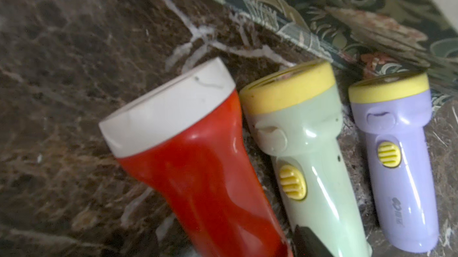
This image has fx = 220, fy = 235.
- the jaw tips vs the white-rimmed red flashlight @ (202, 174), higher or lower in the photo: lower
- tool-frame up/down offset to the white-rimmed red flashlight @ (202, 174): up by 4 centimetres
